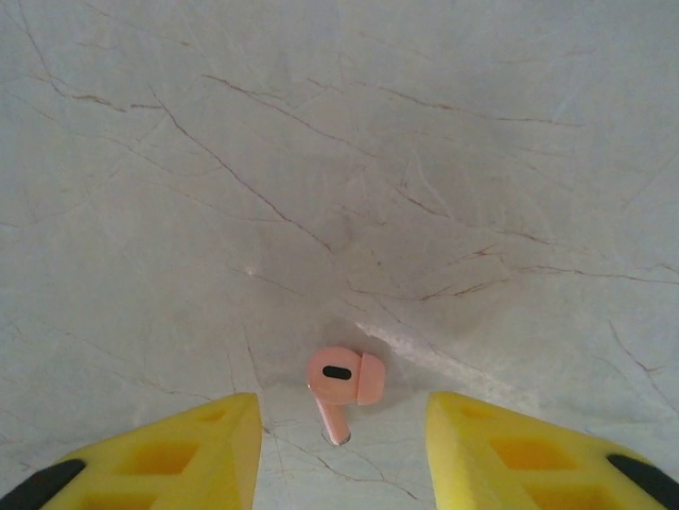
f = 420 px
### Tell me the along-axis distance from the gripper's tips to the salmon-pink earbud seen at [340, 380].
1.5 centimeters from the fingertips.

